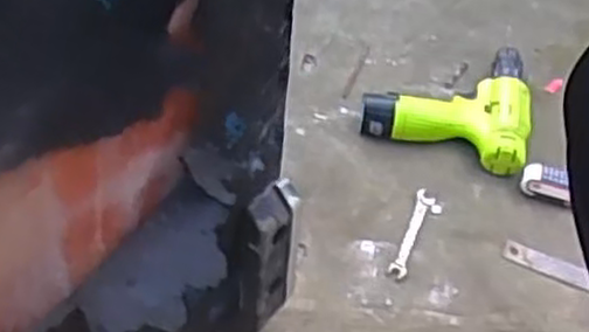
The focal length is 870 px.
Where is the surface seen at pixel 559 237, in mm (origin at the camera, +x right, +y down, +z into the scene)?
(273, 74, 897)

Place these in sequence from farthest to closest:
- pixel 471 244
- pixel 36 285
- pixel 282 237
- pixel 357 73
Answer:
pixel 357 73 > pixel 471 244 > pixel 282 237 > pixel 36 285

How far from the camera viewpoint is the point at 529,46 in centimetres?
106.0

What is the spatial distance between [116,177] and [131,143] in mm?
24

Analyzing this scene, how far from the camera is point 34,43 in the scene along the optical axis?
434mm

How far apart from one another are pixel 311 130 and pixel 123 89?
1.609ft

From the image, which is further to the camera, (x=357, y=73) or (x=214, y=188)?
(x=357, y=73)

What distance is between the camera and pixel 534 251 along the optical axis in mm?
882

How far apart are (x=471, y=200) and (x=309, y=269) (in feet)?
0.636

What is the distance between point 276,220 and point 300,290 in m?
0.178

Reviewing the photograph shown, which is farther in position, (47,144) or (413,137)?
(413,137)

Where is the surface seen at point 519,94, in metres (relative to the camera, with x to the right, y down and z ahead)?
(0.245, -0.078, 0.945)

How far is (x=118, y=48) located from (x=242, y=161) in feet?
0.579

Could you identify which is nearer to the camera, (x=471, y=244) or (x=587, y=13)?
(x=471, y=244)

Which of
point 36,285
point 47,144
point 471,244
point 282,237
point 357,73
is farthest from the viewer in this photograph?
point 357,73

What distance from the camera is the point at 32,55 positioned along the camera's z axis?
1.427 feet

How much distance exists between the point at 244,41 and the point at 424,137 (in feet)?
1.448

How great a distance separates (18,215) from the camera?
490 mm

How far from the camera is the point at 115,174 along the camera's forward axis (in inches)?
21.18

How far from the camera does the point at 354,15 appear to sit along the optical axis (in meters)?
1.084

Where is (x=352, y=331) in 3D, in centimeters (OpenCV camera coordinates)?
(5.4, 15.5, 81.8)

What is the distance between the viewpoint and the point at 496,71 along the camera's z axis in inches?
39.14

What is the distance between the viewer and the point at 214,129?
0.588 m
